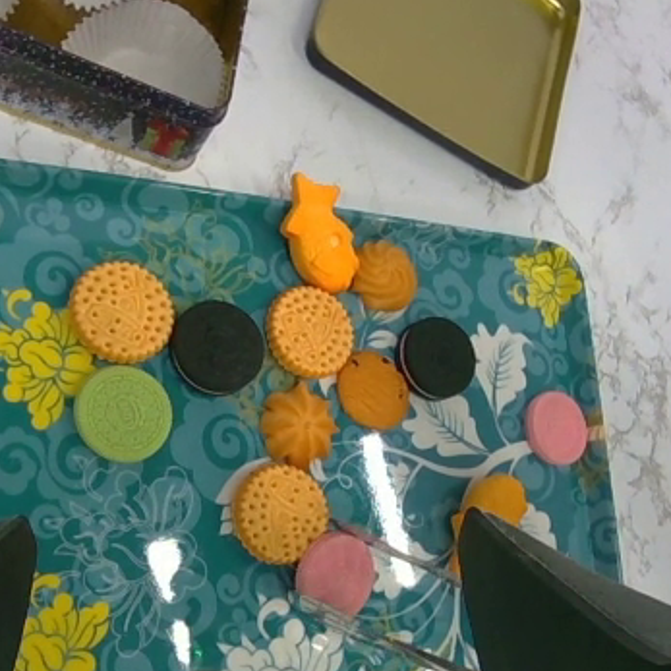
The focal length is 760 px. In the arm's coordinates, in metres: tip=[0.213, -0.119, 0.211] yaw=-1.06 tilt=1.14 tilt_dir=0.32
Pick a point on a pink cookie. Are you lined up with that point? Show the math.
Pink cookie: pixel (339, 571)
Going straight down, the gripper lands at: (73, 573)
Error right in the image ~ 0.125 m
Error up in the image ~ 0.002 m
Image right, in the arm's axes = (cos(yaw), sin(yaw)) = (cos(-1.06), sin(-1.06)) = (0.489, -0.872)
Image up, in the arm's axes = (-sin(yaw), cos(yaw)) = (0.872, 0.489)
Move = error right * image right + error up * image up = 0.125 * (0.489, -0.872) + 0.002 * (0.872, 0.489) = (0.063, -0.108) m
New position = tip + move = (0.213, -0.119) + (0.063, -0.108) = (0.276, -0.227) m
Length of the move = sqrt(0.063**2 + (-0.108)**2) = 0.125 m
Lined up (within 0.02 m)? 0.125 >= 0.02, so no
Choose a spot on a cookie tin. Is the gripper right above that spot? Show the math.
Cookie tin: pixel (26, 62)
Going straight down, the gripper lands at: (73, 573)
Error right in the image ~ -0.037 m
Error up in the image ~ 0.214 m
Image right, in the arm's axes = (cos(yaw), sin(yaw)) = (cos(-1.06), sin(-1.06)) = (0.489, -0.872)
Image up, in the arm's axes = (-sin(yaw), cos(yaw)) = (0.872, 0.489)
Move = error right * image right + error up * image up = -0.037 * (0.489, -0.872) + 0.214 * (0.872, 0.489) = (0.169, 0.137) m
New position = tip + move = (0.213, -0.119) + (0.169, 0.137) = (0.382, 0.018) m
Length of the move = sqrt(0.169**2 + 0.137**2) = 0.218 m
Lined up (within 0.02 m)? 0.218 >= 0.02, so no
